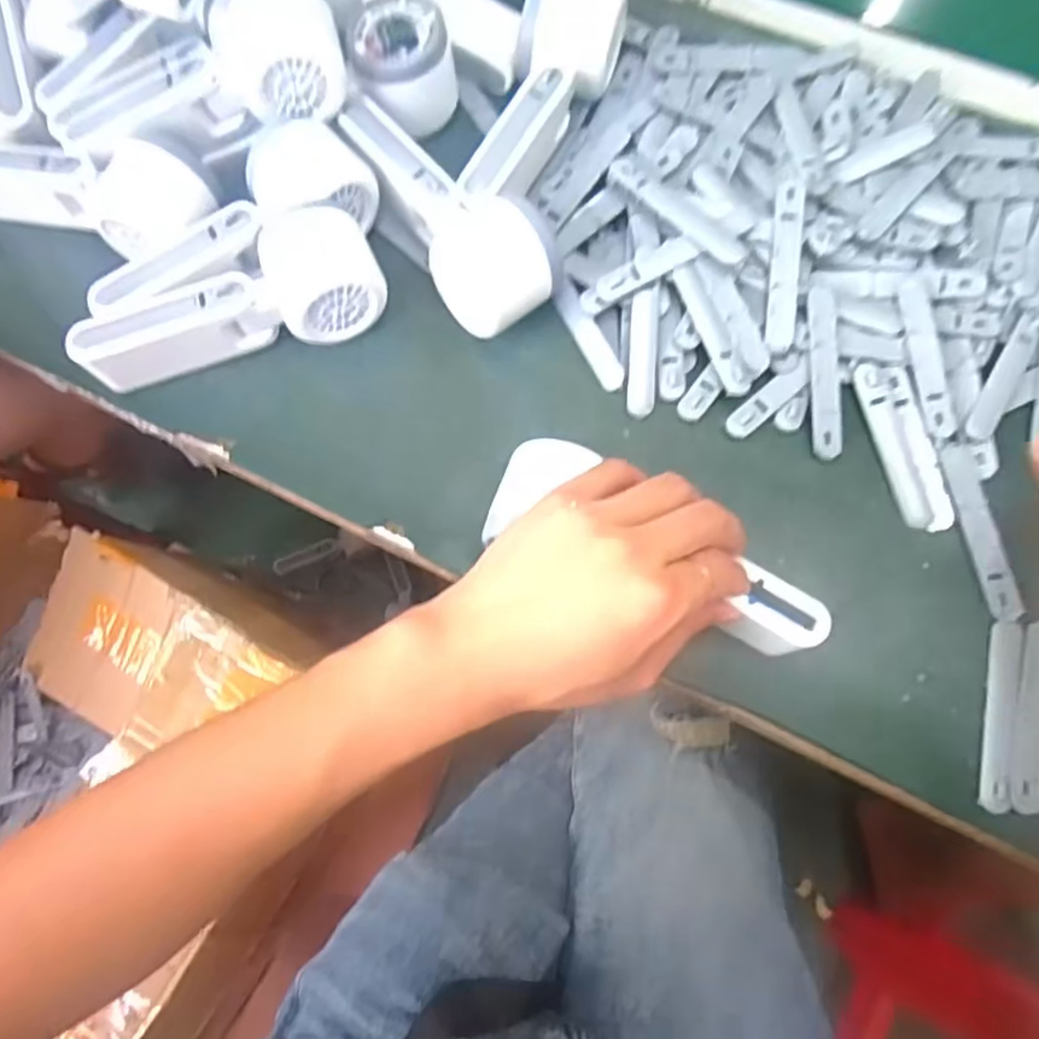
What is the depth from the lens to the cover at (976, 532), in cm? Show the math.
Opposite edges: (948, 441), (1010, 622)
True span across the view ≈ 10.1 cm
Span in pixels = √((1010 - 948)² + (622 - 441)²) = 191 px
Focal length ≈ 730 px
Distance = focal length × true span / span in pixels = 730 × 10.1 / 191 = 38.6 cm
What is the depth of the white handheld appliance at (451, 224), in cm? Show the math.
Opposite edges: (358, 93), (506, 331)
True span across the view ≈ 15.9 cm
Span in pixels = √((506 - 358)² + (331 - 93)²) = 280 px
Distance = focal length × true span / span in pixels = 730 × 15.9 / 280 = 41.5 cm
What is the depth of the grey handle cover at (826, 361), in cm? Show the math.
Opposite edges: (821, 282), (827, 460)
True span across the view ≈ 9.9 cm
Span in pixels = √((827 - 821)² + (460 - 282)²) = 178 px
Distance = focal length × true span / span in pixels = 730 × 9.9 / 178 = 40.6 cm
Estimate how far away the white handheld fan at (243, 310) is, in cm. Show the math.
Opposite edges: (64, 345), (382, 269)
True span across the view ≈ 18.1 cm
Span in pixels = √((382 - 64)² + (345 - 269)²) = 327 px
Distance = focal length × true span / span in pixels = 730 × 18.1 / 327 = 40.4 cm
